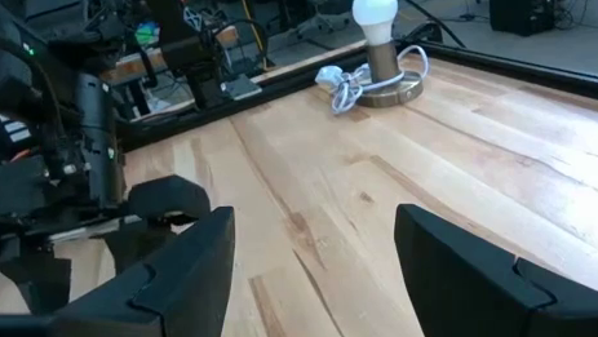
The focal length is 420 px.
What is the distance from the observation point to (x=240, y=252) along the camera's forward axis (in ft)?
1.225

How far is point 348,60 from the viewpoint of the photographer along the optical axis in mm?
780

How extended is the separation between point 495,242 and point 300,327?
152mm

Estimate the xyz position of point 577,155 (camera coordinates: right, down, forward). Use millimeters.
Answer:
(244, -11, 374)

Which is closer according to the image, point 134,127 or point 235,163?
point 235,163

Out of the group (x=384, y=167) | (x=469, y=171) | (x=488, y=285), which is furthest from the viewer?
(x=384, y=167)

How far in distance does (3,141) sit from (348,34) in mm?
3575

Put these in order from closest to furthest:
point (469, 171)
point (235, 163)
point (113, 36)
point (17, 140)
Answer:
1. point (113, 36)
2. point (469, 171)
3. point (235, 163)
4. point (17, 140)

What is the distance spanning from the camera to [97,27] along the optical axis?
330mm

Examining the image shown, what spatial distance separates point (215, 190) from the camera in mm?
487

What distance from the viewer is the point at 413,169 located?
422 millimetres

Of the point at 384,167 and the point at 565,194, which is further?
the point at 384,167

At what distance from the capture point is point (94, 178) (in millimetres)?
291

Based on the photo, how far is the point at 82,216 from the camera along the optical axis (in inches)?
11.66

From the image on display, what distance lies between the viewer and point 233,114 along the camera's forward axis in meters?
0.712

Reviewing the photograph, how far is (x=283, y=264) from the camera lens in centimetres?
34.5

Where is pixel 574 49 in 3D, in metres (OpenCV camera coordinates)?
(1.760, -0.761, 2.718)

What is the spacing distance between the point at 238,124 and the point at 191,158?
0.106 metres

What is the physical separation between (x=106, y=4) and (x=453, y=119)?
1.254 feet

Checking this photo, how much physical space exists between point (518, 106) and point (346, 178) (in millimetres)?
220

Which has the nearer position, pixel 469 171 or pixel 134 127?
pixel 469 171

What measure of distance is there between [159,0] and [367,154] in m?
0.358

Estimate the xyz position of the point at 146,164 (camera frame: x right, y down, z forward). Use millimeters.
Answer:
(-223, -6, 610)
